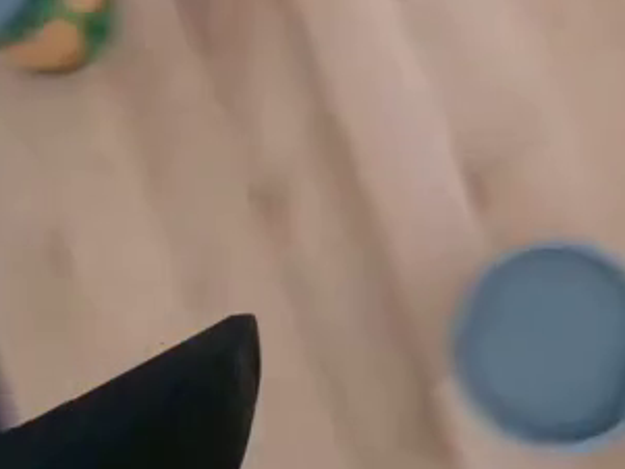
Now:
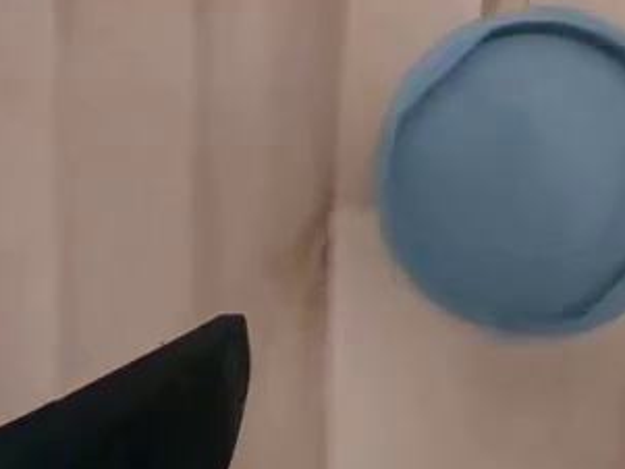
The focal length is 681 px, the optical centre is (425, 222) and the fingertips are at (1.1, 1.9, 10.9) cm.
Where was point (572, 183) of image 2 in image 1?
[582, 338]
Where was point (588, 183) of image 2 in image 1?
[592, 332]
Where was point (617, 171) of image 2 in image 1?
[608, 319]
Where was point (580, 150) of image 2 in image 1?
[579, 316]
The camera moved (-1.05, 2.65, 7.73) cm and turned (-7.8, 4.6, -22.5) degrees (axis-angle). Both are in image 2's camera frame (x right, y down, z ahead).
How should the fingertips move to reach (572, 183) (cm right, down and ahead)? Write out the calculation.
In image 1: (582, 338)
Lens distortion: small
With the camera's turn undone = (582, 338) rotated by (7.8, -4.6, 22.5) degrees = (488, 285)
Shift in y = 285 - 183 = 102 px
Pixels from centre = 285 - 222 = 63 px
Depth = (focal length * move down - pixels from centre * move ahead) / shift = (681 * 2.65 - 63 * 7.73) / 102 = (1804.65 - 486.99) / 102 = 1317.66 / 102 = 12.9 cm
Right of the camera = (x - centre x) * depth / focal length = (572 - 425) * 12.9 / 681 = 2.8 cm
Down from the camera = (y - centre y) * depth / focal length = (183 - 222) * 12.9 / 681 = -0.7 cm
From the fingertips = (right, down, depth) - fingertips = (2.8, -0.7, 12.9) - (1.1, 1.9, 10.9) = (1.7, -2.6, 2.0) cm
Between the fingers? no
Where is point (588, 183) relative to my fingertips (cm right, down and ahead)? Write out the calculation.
In image 1: (592, 332)
Lens distortion: small
With the camera's turn undone = (592, 332) rotated by (7.8, -4.6, 22.5) degrees = (499, 283)
Shift in y = 283 - 183 = 100 px
Pixels from centre = 283 - 222 = 61 px
Depth = (focal length * move down - pixels from centre * move ahead) / shift = (681 * 2.65 - 61 * 7.73) / 100 = (1804.65 - 471.53) / 100 = 1333.12 / 100 = 13.3 cm
Right of the camera = (x - centre x) * depth / focal length = (588 - 425) * 13.3 / 681 = 3.2 cm
Down from the camera = (y - centre y) * depth / focal length = (183 - 222) * 13.3 / 681 = -0.8 cm
From the fingertips = (right, down, depth) - fingertips = (3.2, -0.8, 13.3) - (1.1, 1.9, 10.9) = (2.1, -2.7, 2.4) cm
Between the fingers? no
